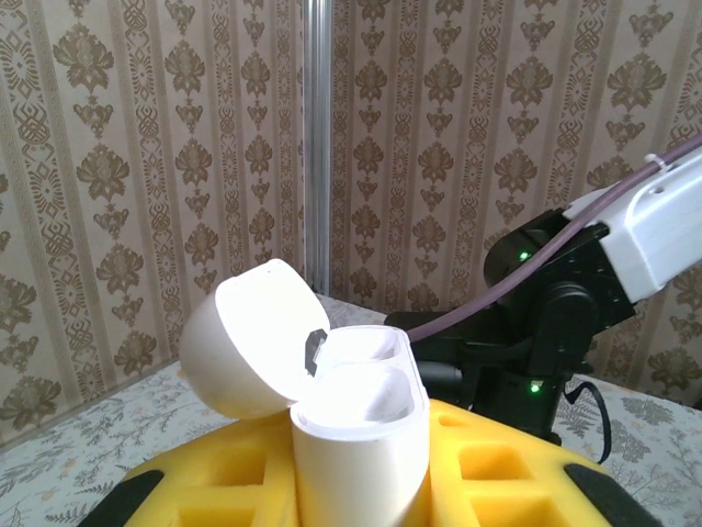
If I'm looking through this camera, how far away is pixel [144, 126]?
59.0 centimetres.
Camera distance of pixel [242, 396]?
6.2 centimetres.
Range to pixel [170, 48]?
59.6 centimetres.
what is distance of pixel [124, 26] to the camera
54.1 centimetres.
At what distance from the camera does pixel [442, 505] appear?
5.5 centimetres.
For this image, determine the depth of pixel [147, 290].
64.7 centimetres.
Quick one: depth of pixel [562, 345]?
24.5 centimetres.
